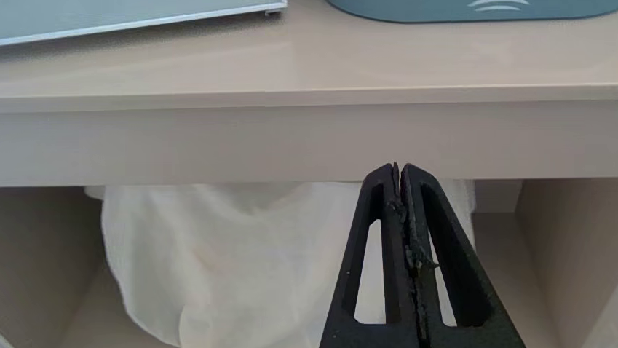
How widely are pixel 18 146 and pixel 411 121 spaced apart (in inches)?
13.53

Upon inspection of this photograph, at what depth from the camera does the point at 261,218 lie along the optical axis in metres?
0.621

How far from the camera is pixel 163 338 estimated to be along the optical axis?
75.0 centimetres

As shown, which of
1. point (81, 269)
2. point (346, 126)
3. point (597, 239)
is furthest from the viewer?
point (81, 269)

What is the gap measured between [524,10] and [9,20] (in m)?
0.476

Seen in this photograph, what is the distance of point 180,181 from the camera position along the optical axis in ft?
1.521

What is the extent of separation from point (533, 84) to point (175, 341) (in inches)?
25.40

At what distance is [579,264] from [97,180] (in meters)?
0.616

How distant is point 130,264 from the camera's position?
67.7cm

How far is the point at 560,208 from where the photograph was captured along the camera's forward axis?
69.6 centimetres

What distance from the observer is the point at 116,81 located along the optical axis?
1.347 ft

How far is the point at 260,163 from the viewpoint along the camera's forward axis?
1.436 ft

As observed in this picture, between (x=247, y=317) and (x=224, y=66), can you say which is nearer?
(x=224, y=66)

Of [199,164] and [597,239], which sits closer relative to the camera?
[199,164]

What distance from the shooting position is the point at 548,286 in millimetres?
732

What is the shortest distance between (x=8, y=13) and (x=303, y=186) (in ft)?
1.088

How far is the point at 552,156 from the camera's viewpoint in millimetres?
406

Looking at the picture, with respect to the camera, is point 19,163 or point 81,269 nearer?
point 19,163

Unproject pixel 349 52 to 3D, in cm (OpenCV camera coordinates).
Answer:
(3.6, -10.6, 42.0)

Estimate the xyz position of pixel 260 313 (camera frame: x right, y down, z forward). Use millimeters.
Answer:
(-72, 206, 694)

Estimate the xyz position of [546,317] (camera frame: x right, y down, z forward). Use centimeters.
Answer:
(39.3, 23.8, 73.0)

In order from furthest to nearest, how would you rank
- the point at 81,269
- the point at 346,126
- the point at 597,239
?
1. the point at 81,269
2. the point at 597,239
3. the point at 346,126

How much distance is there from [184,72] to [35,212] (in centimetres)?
48.8
